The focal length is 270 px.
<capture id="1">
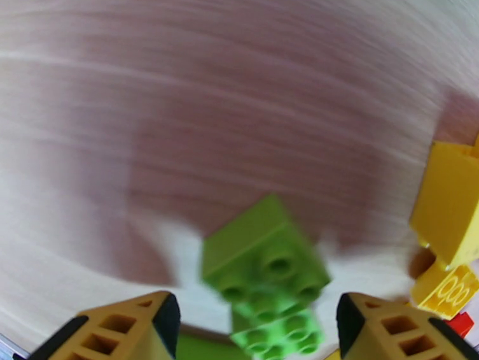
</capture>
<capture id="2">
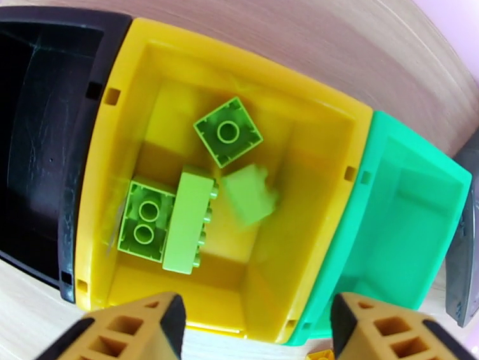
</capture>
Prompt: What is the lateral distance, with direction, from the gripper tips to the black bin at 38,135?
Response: Left by 16.5 cm

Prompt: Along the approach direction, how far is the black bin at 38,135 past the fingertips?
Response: 8.6 cm

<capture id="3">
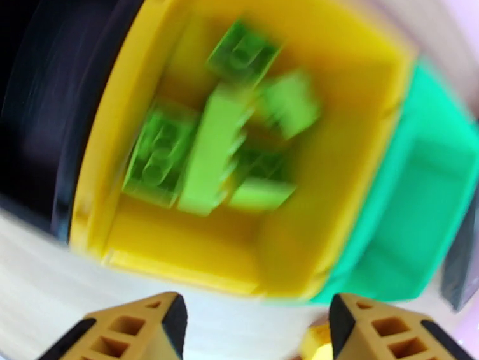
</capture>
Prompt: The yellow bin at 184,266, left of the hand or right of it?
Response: Left

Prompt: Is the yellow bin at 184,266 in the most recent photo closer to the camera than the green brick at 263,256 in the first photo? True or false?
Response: False

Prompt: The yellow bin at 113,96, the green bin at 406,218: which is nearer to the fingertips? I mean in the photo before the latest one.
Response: The yellow bin

